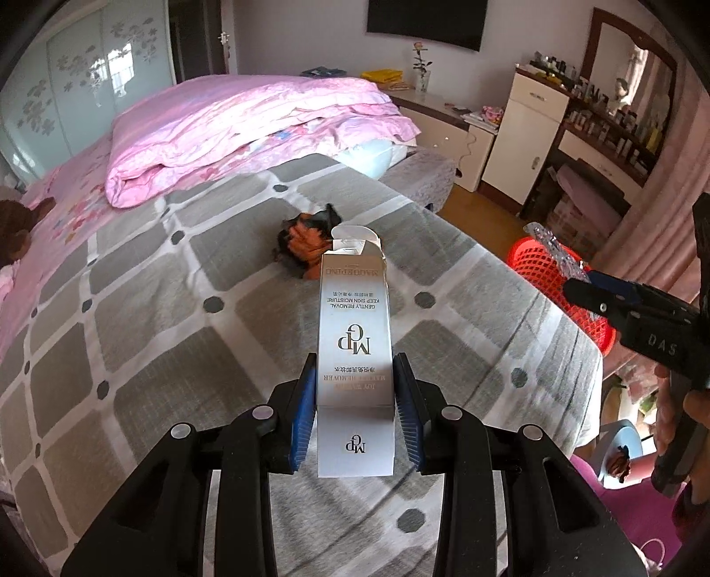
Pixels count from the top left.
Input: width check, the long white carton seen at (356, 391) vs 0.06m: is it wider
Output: nope
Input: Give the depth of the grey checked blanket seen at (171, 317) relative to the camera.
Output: approx. 18.0cm
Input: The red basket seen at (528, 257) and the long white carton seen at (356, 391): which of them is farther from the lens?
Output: the red basket
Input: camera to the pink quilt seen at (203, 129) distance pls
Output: approx. 53.8cm
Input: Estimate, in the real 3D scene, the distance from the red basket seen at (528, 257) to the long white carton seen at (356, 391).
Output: approx. 39.1cm
